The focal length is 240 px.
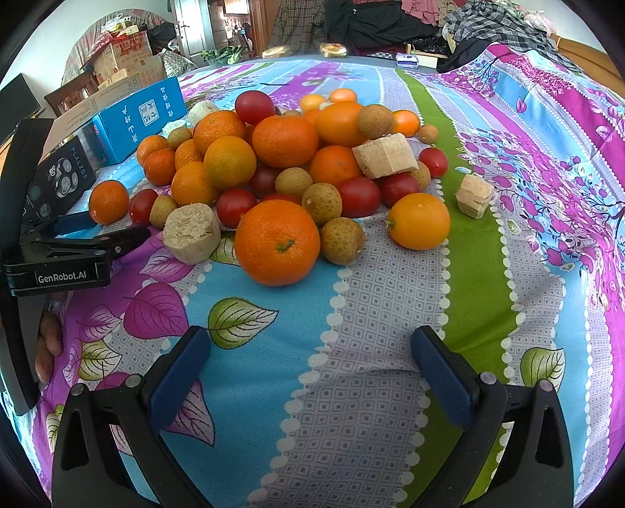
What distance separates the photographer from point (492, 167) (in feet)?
0.612

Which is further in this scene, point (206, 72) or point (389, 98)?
point (206, 72)

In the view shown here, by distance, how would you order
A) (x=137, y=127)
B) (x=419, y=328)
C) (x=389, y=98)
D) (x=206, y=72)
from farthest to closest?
1. (x=206, y=72)
2. (x=389, y=98)
3. (x=137, y=127)
4. (x=419, y=328)

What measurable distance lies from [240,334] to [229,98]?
16.77 inches

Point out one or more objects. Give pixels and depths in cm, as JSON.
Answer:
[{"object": "brown spotted fruit", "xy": [343, 240], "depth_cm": 11.8}]

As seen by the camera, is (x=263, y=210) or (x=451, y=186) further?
(x=451, y=186)

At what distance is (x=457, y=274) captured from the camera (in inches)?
4.58

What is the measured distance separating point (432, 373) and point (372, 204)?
0.330 ft

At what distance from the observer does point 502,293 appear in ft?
0.344

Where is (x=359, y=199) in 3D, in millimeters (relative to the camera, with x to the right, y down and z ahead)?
(28, -36, 137)

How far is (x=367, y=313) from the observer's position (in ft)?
0.344

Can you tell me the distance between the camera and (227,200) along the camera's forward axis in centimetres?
14.0

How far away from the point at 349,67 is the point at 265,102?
24.47 inches

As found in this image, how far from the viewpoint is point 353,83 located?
0.376m

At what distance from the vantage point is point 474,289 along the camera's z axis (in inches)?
4.30

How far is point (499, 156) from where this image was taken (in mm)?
205

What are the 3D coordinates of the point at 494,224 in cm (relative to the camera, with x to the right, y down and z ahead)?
(13.4, -2.6, 13.7)

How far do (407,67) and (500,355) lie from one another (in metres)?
0.975
